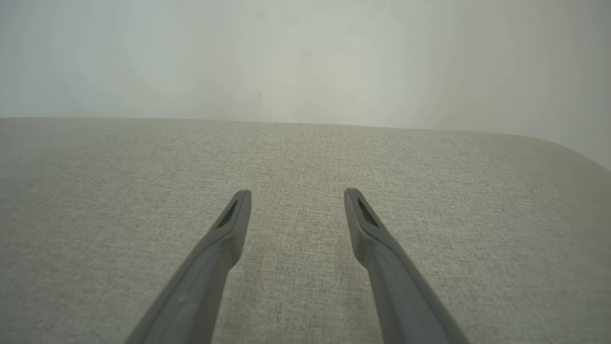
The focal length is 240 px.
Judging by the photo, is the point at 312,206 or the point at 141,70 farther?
the point at 141,70

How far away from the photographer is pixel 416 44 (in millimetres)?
393

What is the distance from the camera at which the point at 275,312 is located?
0.112 m

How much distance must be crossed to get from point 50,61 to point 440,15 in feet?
2.488

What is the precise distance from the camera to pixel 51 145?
9.52 inches

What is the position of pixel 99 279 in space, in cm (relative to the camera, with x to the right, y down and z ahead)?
(-11.0, 4.8, 12.1)

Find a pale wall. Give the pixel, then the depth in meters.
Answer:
(306,56), 0.419 meters

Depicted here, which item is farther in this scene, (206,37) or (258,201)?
(206,37)

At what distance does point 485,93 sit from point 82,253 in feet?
1.942

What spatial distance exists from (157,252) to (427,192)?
195 mm

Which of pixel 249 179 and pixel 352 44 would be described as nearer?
pixel 249 179

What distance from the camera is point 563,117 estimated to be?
0.429 meters

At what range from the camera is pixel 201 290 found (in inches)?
2.54

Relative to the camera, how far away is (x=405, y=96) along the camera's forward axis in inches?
17.37

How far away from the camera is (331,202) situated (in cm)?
17.3

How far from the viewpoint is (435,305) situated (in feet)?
0.195

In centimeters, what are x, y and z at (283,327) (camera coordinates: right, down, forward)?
(-1.0, 6.3, 10.6)

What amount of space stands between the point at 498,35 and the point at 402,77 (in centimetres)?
16.3
